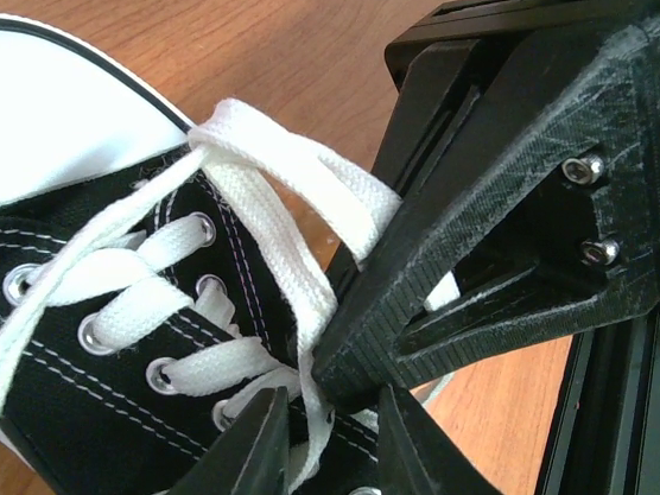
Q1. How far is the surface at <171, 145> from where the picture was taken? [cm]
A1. 12.5 cm

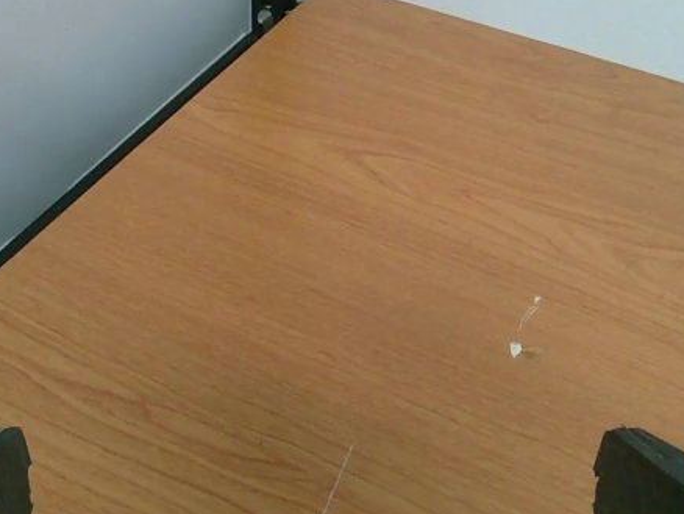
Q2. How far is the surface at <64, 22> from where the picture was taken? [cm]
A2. 32.4 cm

